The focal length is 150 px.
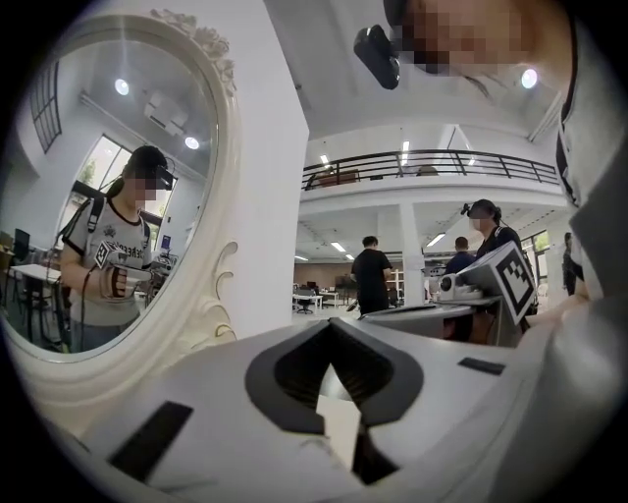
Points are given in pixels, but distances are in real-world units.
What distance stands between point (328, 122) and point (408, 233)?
3.350m

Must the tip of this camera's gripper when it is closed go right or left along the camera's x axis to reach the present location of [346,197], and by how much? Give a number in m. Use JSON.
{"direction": "right", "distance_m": 0.420}

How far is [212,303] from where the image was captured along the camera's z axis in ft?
0.744

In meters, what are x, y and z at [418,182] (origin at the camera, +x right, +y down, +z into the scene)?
(1.574, -1.122, 2.049)

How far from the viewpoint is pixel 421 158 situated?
251.6 centimetres

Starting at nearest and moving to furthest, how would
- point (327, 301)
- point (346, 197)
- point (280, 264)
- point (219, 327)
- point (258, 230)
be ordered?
point (219, 327), point (258, 230), point (280, 264), point (346, 197), point (327, 301)

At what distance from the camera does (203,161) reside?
0.229 meters

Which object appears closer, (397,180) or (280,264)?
(280,264)

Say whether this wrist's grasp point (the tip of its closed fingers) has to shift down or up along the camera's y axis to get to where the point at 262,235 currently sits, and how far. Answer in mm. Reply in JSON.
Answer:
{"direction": "up", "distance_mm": 99}

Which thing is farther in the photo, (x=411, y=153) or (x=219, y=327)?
(x=411, y=153)

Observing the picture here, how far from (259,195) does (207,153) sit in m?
0.187

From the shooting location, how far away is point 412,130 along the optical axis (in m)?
2.967

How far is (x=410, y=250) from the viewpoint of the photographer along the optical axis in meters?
2.023

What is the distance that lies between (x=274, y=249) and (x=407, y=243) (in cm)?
214.5

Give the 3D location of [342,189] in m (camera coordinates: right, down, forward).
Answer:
(0.359, -1.076, 2.459)

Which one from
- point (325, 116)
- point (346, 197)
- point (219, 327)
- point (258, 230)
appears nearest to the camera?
point (219, 327)

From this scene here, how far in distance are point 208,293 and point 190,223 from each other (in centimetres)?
13.2

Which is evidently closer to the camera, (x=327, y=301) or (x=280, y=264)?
(x=280, y=264)

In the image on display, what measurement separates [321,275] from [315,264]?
41.9cm

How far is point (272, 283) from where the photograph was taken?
1.506ft

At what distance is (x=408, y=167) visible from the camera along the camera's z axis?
2.488m

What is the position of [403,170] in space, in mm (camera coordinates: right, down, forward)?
(1657, -1635, 2576)

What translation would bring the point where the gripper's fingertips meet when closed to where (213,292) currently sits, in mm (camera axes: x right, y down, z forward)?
(-214, 26, 127)

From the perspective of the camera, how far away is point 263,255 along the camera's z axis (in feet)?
1.396

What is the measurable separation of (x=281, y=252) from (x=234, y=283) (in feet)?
0.751

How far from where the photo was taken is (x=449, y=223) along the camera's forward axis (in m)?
2.955

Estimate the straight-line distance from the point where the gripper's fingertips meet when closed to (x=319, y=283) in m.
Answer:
4.707
